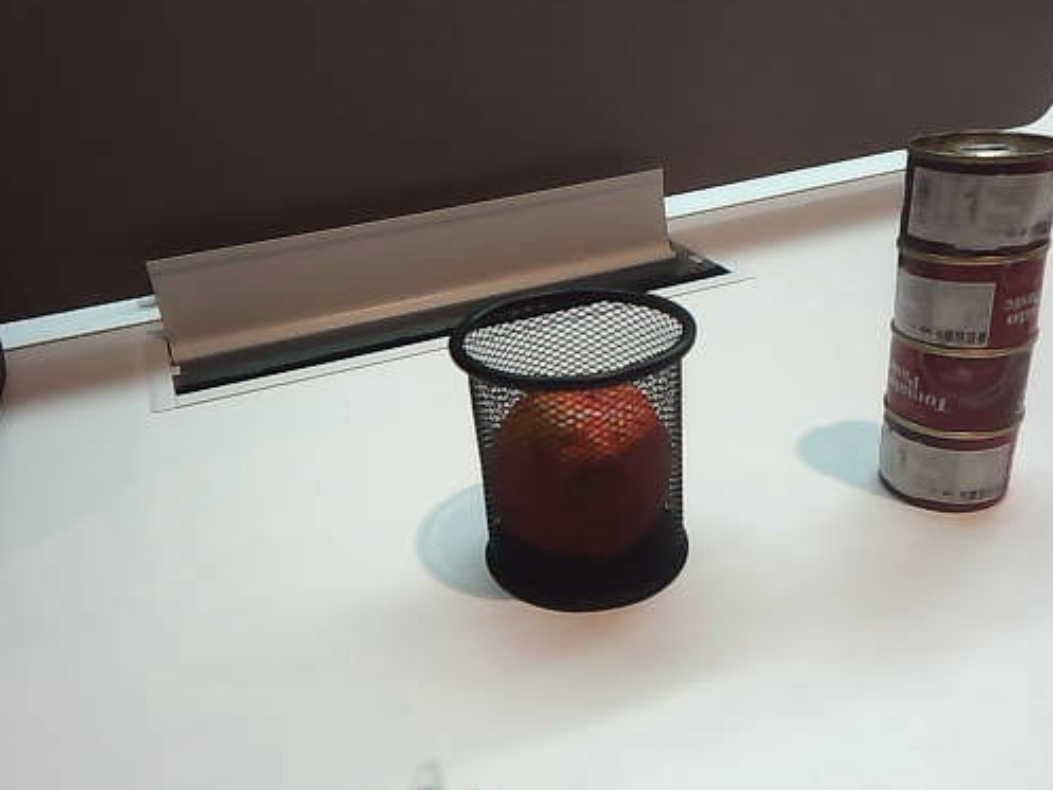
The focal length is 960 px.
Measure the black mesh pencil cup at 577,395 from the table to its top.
10 centimeters
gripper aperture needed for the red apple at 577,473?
7 centimeters
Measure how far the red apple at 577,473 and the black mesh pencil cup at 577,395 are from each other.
3 centimeters
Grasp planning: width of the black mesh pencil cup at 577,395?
8 centimeters
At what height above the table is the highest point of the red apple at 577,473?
8 centimeters
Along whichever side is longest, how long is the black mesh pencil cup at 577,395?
13 centimeters
